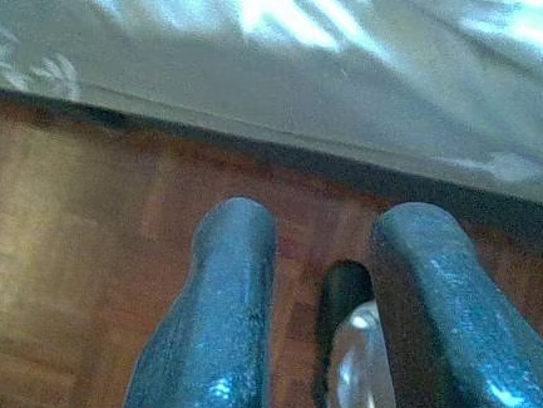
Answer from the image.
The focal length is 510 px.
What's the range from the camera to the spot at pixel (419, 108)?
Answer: 29.5cm
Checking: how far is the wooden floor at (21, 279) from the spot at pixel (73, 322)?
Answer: 8.8cm
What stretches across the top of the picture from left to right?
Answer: Greyish cloth with pale leaf shapes
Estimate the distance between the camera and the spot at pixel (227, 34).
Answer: 27.6cm
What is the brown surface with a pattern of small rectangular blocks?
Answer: A wooden parquet floor
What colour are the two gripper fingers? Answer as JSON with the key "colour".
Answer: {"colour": "blue"}
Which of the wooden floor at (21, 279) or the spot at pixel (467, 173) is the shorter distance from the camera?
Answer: the spot at pixel (467, 173)
